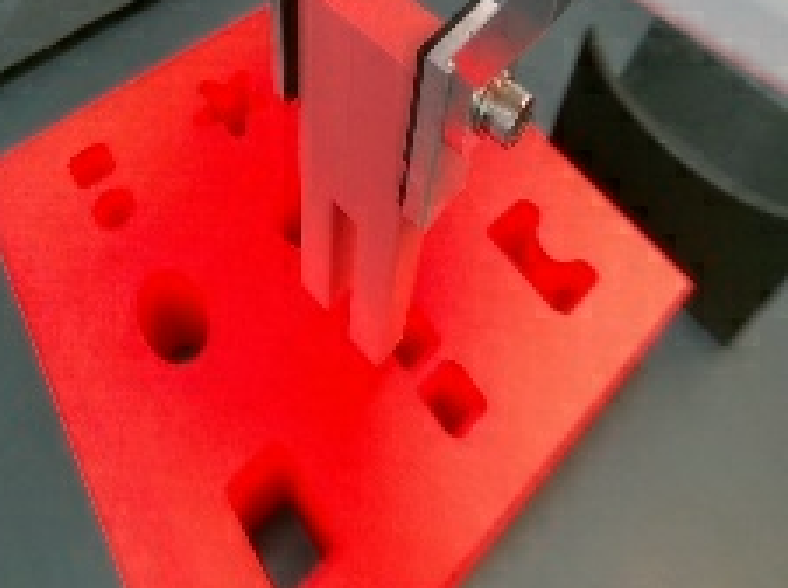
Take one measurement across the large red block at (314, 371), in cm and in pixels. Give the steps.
Physical size: about 23.1 cm
Edges: (61, 125), (488, 540)
Size in the image = sqrt((488 - 61)^2 + (540 - 125)^2) = 595 px
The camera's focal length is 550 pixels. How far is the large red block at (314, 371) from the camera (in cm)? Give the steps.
Depth = focal length * physical size / size in the image = 550 * 23.1 / 595 = 21.4 cm
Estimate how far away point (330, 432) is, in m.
0.196
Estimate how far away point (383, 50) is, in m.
0.119
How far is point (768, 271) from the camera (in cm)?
24.0
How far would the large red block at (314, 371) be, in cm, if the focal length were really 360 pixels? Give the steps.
Depth = focal length * physical size / size in the image = 360 * 23.1 / 595 = 14.0 cm
